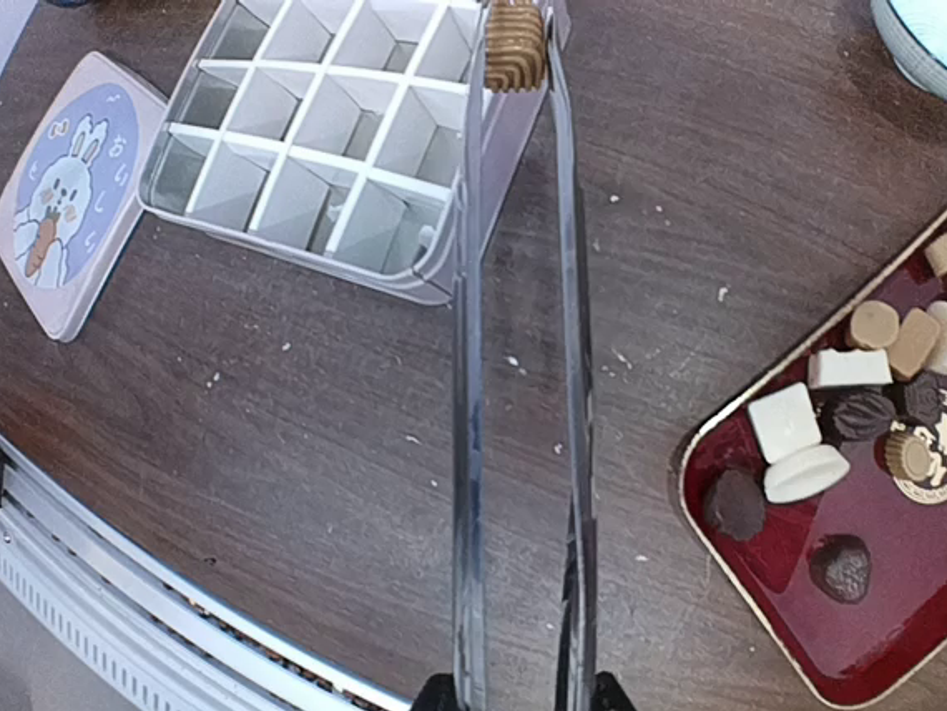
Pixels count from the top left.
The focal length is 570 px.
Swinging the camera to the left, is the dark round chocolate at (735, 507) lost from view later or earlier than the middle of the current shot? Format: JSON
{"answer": "earlier"}
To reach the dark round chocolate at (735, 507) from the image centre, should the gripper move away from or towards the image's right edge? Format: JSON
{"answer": "towards"}
